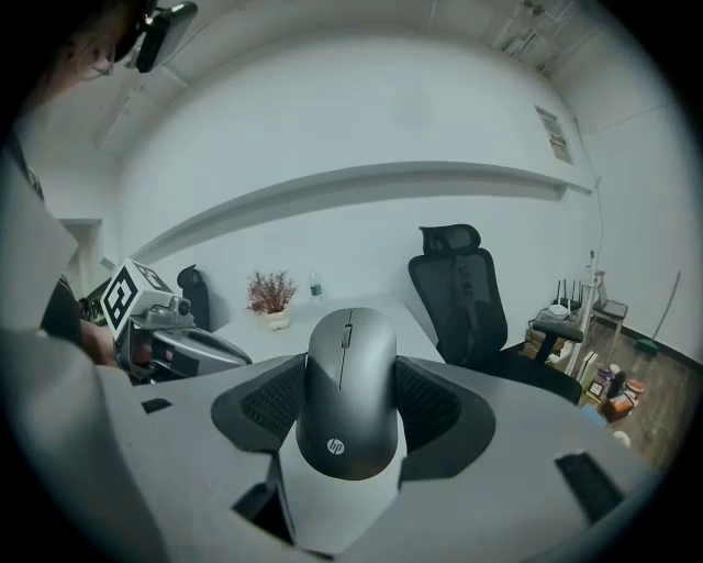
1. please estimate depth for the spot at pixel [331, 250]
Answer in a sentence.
The spot at pixel [331, 250] is at a depth of 99.1 cm.
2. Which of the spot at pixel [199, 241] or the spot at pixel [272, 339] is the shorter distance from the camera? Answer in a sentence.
When the spot at pixel [199, 241] and the spot at pixel [272, 339] are compared by distance to the camera, the closer is the spot at pixel [272, 339].
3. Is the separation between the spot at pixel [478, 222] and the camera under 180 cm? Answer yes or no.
yes
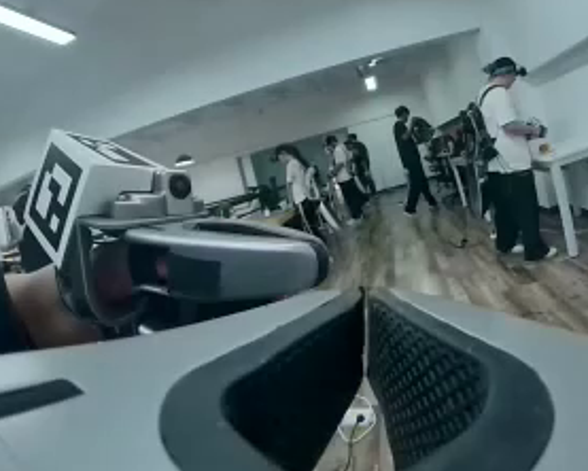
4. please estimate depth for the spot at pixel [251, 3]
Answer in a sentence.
The spot at pixel [251, 3] is at a depth of 290.5 cm.
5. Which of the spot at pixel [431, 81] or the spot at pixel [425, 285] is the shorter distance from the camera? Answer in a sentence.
When the spot at pixel [431, 81] and the spot at pixel [425, 285] are compared by distance to the camera, the closer is the spot at pixel [425, 285].
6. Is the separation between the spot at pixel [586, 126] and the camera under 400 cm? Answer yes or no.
yes
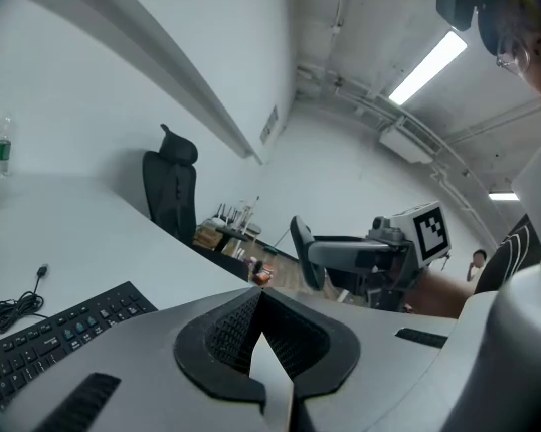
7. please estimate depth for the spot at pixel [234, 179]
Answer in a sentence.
The spot at pixel [234, 179] is at a depth of 220.6 cm.
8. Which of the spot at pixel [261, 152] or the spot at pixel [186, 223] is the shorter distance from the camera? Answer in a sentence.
When the spot at pixel [261, 152] and the spot at pixel [186, 223] are compared by distance to the camera, the closer is the spot at pixel [186, 223].
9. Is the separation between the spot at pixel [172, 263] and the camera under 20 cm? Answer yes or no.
no
